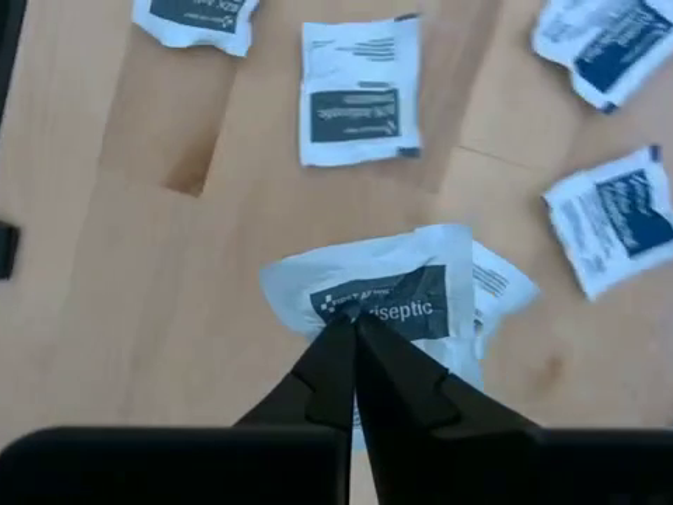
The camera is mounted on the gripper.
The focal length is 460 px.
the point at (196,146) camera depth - 7.2 inches
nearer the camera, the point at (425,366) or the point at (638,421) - the point at (425,366)
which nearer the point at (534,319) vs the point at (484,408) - the point at (484,408)
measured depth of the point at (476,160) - 7.3 inches
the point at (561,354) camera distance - 7.8 inches
